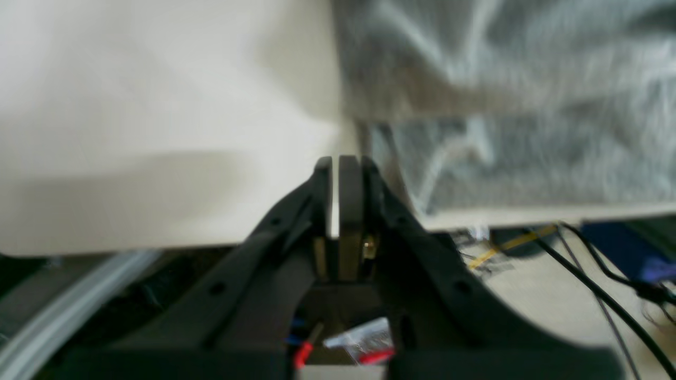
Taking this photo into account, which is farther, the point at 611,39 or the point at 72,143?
the point at 72,143

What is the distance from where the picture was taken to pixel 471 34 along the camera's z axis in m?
0.13

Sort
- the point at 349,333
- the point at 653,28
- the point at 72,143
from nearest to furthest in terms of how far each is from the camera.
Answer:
the point at 653,28 → the point at 72,143 → the point at 349,333

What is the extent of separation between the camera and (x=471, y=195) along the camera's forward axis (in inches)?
6.39

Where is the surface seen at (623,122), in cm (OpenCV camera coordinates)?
(13.9, -3.5, 14.1)

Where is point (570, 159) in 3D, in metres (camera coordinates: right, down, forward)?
(0.119, -0.018, 0.150)

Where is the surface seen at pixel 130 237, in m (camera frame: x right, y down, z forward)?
(-0.149, 0.031, 0.199)

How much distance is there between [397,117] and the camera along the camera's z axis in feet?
0.49

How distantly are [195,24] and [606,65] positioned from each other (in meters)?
0.20

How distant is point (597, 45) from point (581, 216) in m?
0.09

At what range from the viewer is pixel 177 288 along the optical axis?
61.0cm

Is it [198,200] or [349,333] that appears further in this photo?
[349,333]

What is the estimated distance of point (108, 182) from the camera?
0.18 m

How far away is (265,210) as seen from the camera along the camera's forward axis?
0.18 meters

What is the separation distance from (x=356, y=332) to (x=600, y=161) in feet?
1.58

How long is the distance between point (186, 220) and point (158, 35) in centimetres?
10.8

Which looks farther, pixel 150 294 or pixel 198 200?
pixel 150 294

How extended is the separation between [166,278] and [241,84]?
595mm

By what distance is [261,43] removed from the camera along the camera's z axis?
14.4cm

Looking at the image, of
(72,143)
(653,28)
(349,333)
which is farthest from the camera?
(349,333)

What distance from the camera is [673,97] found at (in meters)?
0.14

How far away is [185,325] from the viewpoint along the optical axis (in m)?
0.05

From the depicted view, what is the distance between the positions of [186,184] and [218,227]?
3.3 centimetres
